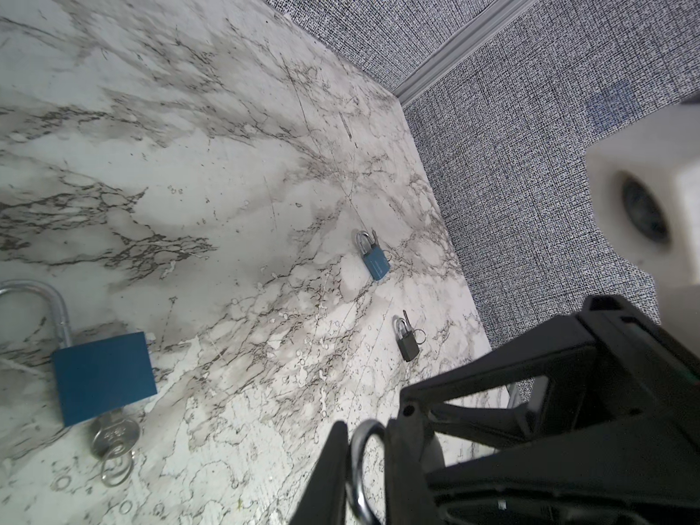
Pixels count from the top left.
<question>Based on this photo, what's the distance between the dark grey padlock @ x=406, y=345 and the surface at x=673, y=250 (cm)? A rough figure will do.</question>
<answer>approx. 33 cm</answer>
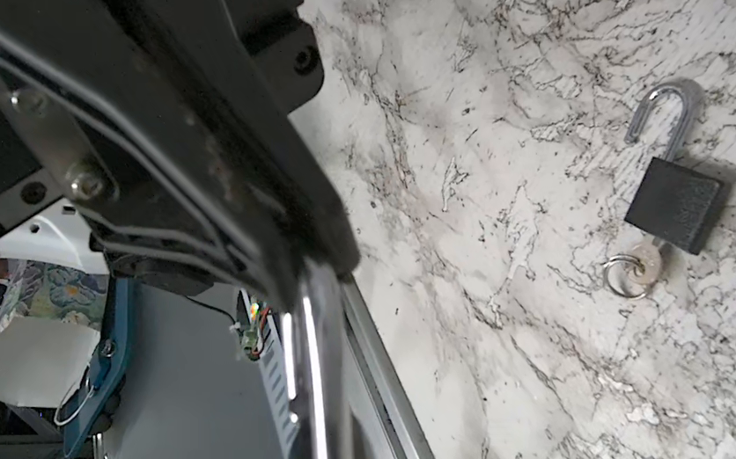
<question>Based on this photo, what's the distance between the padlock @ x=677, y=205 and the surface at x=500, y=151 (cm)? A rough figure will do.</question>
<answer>approx. 11 cm</answer>
